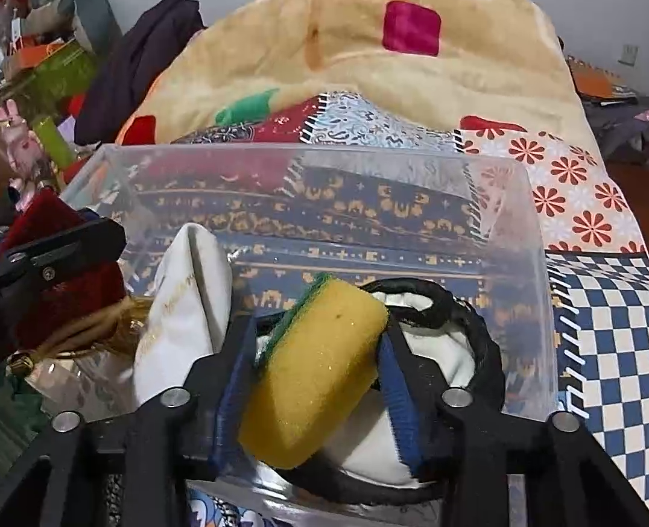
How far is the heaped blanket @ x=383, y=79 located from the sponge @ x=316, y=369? 399 millimetres
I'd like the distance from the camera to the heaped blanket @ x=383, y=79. 409 millimetres
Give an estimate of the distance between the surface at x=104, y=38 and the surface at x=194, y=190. 1608 millimetres
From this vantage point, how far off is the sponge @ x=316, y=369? 109 millimetres
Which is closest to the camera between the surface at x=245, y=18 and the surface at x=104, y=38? The surface at x=245, y=18
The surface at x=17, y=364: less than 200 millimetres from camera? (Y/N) Y
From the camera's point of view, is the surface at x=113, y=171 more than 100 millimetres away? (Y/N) Y
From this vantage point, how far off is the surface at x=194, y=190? 228 millimetres
